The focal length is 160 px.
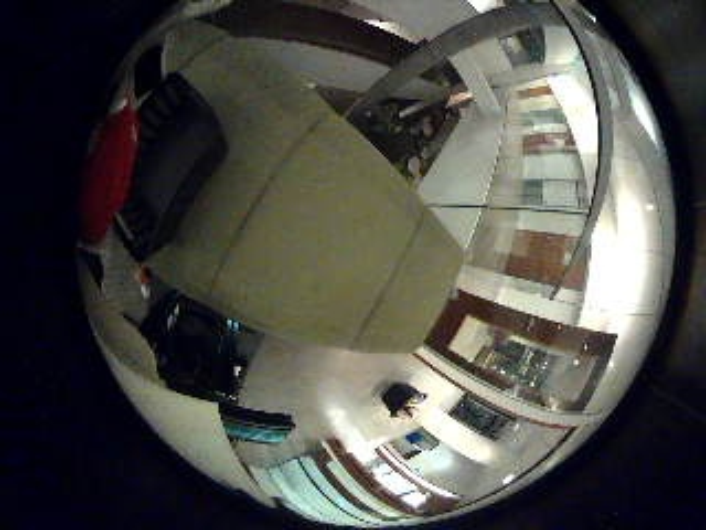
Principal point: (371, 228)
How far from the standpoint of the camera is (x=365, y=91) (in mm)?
4347

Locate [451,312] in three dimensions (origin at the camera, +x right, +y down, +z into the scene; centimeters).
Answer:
(94.8, 106.7, 171.9)

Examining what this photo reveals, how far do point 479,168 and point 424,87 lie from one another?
12.232 ft

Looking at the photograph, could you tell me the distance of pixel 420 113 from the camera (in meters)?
4.75

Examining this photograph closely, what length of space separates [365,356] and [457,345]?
1.05 m

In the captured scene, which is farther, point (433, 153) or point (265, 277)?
point (433, 153)

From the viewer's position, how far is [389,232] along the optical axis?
0.64m

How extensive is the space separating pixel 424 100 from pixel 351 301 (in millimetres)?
6481

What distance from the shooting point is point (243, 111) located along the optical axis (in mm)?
321

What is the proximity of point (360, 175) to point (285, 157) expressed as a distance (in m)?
0.25

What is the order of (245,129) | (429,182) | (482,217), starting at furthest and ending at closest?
1. (429,182)
2. (482,217)
3. (245,129)

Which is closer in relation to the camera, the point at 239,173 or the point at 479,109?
the point at 239,173

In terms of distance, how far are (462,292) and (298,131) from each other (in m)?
2.21

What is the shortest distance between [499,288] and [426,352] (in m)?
1.11

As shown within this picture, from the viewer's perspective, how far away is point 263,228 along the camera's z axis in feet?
1.32

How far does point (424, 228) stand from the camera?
75.4 cm

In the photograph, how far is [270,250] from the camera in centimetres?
41.8

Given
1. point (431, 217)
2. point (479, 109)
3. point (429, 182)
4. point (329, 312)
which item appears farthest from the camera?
point (479, 109)

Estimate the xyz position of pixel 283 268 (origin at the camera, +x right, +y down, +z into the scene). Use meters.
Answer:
(-0.267, 0.130, 0.440)

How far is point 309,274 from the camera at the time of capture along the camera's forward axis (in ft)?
1.59

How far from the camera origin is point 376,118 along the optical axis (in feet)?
16.84

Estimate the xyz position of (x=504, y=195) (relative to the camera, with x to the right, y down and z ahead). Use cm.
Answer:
(203.7, -45.0, 209.2)

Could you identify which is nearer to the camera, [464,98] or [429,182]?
[429,182]
